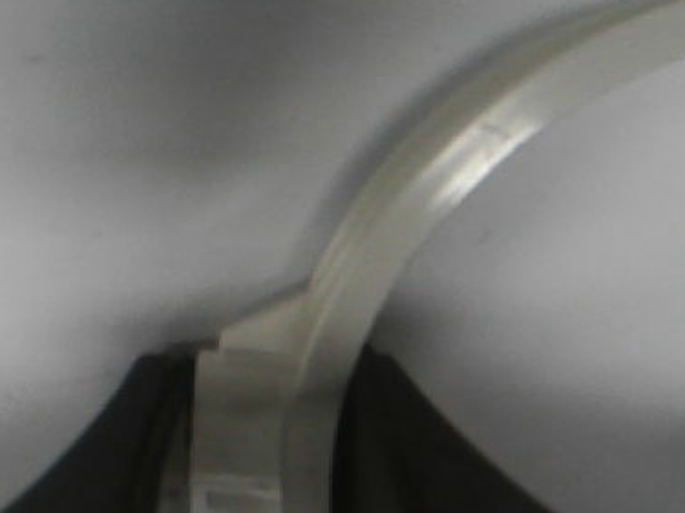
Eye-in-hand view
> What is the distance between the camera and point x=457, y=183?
11.3 cm
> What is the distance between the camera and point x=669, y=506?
15.0 cm
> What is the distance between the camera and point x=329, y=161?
12.8 cm
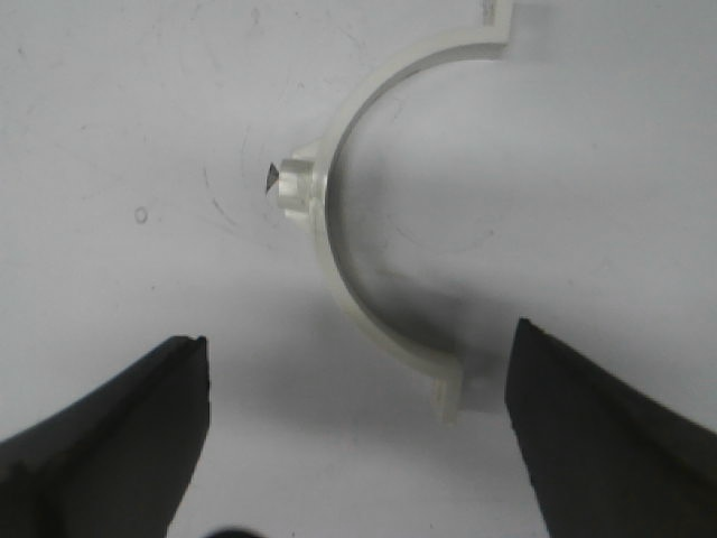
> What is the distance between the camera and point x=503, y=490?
21.0 cm
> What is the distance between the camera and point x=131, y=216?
20.9 cm
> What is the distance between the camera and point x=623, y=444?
7.8 cm
